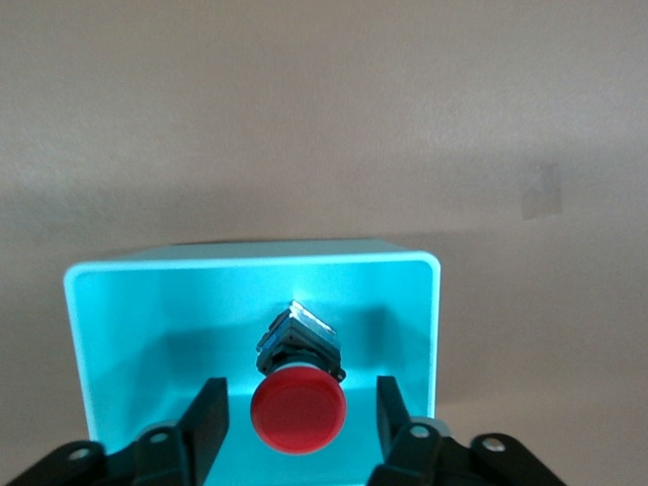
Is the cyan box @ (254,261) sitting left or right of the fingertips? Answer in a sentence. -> To reach the cyan box @ (254,261), the hand has to go left.
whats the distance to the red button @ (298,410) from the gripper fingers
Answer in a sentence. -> The gap from the gripper tips to the red button @ (298,410) is around 1.7 cm.
